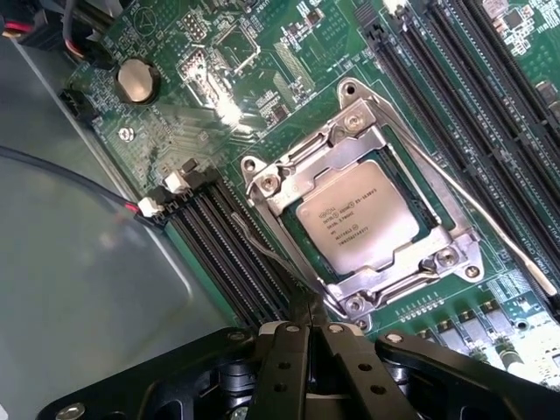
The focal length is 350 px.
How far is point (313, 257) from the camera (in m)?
0.17
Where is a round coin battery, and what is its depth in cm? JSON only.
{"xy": [137, 80], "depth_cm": 16.7}
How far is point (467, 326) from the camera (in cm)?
15.0
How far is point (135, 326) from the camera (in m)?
0.14
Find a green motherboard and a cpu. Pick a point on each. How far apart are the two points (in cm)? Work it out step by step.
Green motherboard: at (262, 61), depth ≈ 15.4 cm
Cpu: at (363, 216), depth ≈ 14.9 cm
Gap in the image plane ≈ 8.2 cm
Depth gap = 15.4 - 14.9 = 0.5 cm
Straight-line distance = sqrt(gap in the image plane^2 + depth gap^2) = sqrt(8.2^2 + 0.5^2) = 8.2 cm
